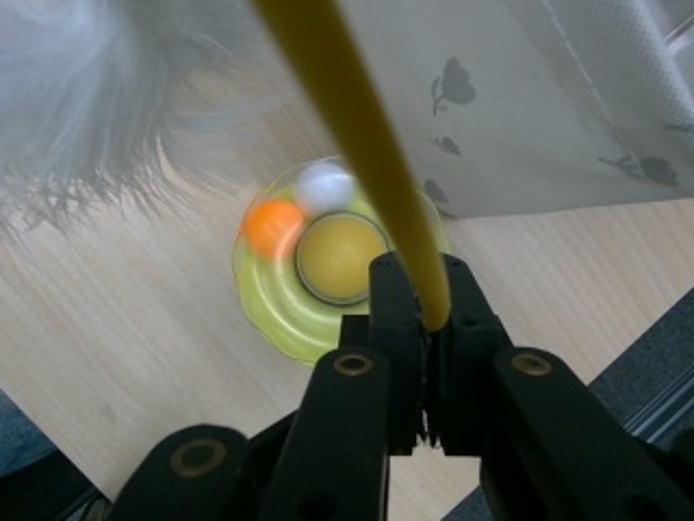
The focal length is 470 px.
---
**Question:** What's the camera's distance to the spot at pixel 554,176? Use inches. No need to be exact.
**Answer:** Approximately 7 in

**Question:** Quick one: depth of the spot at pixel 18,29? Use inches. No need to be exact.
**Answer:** Approximately 10 in

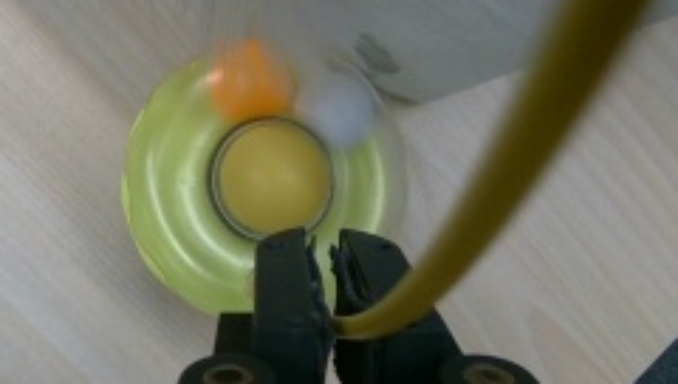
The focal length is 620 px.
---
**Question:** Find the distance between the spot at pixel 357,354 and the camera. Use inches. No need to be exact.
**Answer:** Approximately 3 in

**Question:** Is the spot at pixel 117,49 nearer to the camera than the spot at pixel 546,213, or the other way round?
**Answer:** The spot at pixel 117,49

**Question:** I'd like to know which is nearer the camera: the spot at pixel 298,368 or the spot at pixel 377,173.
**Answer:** The spot at pixel 298,368

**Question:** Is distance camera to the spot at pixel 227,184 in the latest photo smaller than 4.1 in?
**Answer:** No

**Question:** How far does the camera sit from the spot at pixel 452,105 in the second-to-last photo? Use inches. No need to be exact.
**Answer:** Approximately 8 in

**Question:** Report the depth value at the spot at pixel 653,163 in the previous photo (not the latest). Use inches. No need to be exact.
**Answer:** Approximately 5 in

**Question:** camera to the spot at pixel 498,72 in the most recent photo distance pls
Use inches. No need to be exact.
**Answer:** Approximately 7 in

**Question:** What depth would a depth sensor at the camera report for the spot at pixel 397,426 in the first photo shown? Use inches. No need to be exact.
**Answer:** Approximately 3 in

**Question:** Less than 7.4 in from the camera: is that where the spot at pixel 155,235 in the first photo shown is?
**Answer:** No

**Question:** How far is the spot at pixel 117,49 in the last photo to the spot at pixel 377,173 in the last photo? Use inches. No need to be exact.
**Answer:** Approximately 4 in

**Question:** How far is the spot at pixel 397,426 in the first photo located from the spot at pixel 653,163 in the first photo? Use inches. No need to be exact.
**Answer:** Approximately 4 in

